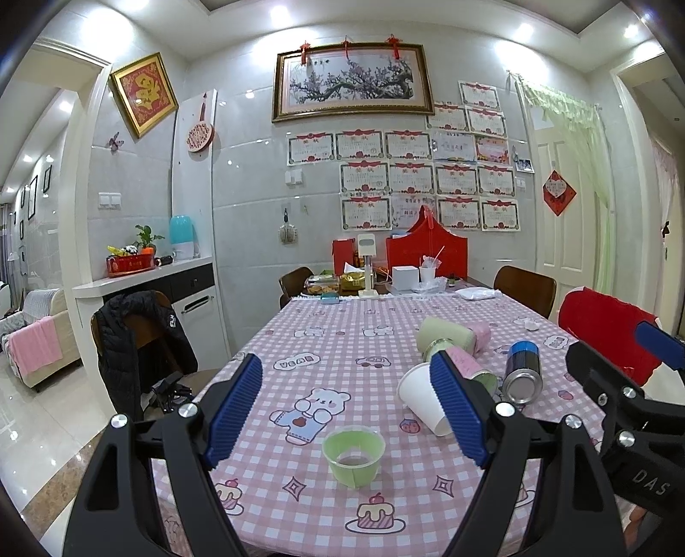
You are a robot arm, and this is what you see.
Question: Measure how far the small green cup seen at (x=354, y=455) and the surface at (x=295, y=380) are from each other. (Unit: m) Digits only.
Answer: 0.202

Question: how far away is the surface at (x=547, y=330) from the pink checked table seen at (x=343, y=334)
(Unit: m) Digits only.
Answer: 0.537

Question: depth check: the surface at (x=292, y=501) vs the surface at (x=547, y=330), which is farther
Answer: surface at (x=547, y=330)

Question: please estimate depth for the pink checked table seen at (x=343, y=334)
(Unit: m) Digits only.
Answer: 0.636

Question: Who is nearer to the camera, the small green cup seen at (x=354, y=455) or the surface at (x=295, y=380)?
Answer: small green cup seen at (x=354, y=455)

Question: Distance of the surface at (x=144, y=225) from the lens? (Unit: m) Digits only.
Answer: 1.199

